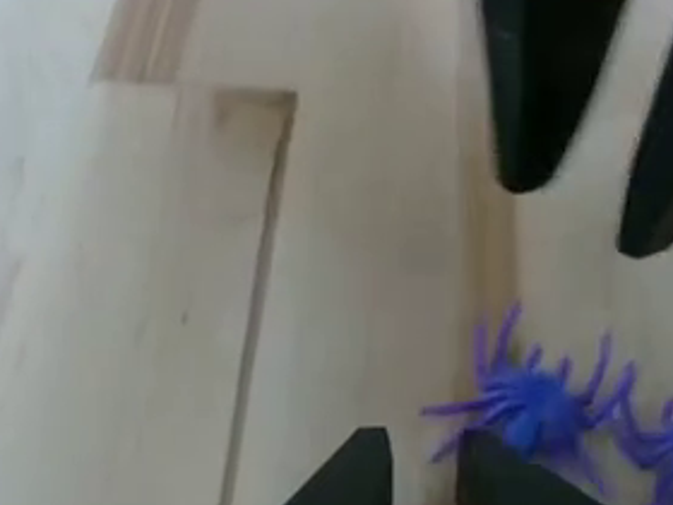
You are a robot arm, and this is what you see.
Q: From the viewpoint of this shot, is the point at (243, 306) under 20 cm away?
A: yes
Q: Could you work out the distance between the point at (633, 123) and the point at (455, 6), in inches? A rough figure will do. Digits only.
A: 2
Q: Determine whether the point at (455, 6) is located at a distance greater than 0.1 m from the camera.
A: yes
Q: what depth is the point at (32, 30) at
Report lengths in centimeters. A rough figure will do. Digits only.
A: 17
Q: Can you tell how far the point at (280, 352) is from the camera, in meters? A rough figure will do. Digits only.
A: 0.13
